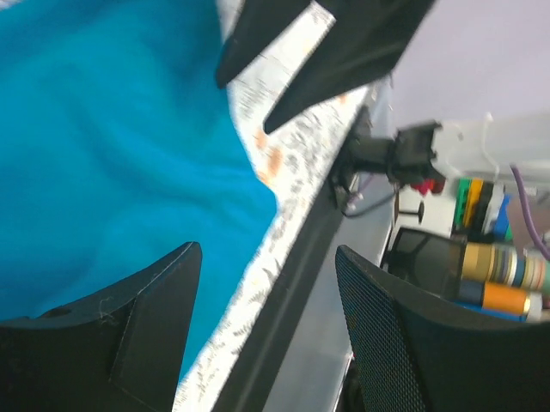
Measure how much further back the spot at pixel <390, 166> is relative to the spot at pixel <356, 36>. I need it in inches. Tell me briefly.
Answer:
Close to 15 in.
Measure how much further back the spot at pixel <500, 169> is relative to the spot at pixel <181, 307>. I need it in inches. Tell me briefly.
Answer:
Close to 12 in.
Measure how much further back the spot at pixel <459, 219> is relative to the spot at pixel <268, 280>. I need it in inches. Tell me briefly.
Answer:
Close to 101 in.
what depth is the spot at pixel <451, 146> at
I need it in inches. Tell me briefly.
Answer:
Its depth is about 18 in.
